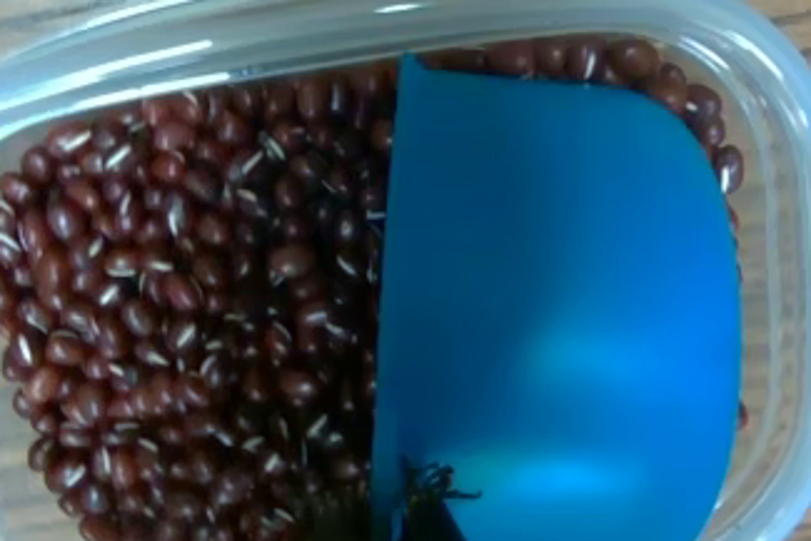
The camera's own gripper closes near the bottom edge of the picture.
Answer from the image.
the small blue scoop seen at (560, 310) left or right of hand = right
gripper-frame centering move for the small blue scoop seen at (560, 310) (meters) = right: 0.020, up: 0.020
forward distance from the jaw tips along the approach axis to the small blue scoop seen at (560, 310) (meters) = 0.017
